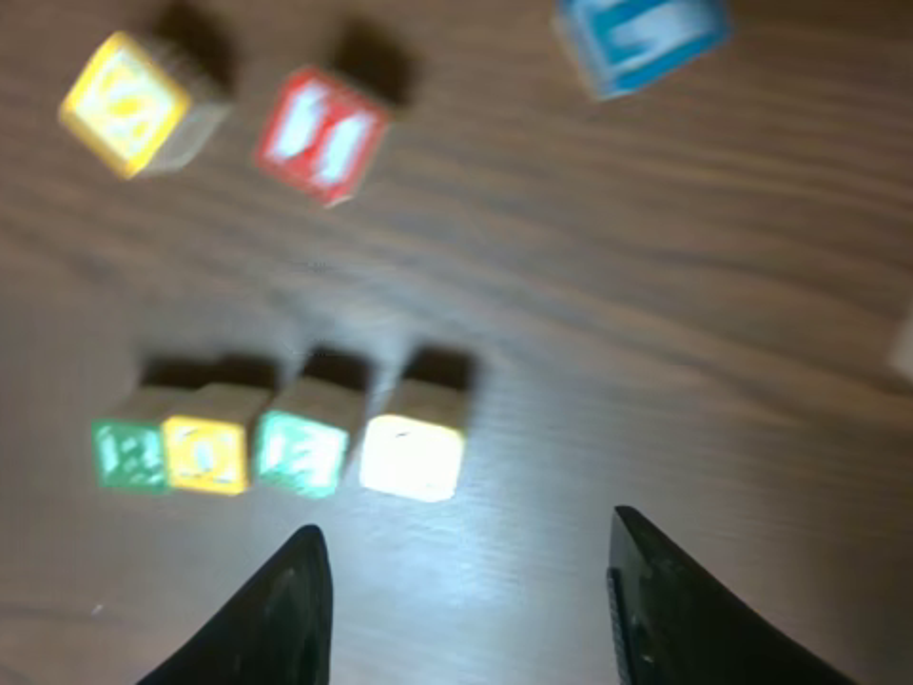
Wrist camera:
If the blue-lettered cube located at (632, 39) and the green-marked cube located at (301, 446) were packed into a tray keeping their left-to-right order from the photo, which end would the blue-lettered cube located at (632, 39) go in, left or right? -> right
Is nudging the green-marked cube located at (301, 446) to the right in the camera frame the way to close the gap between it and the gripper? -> yes
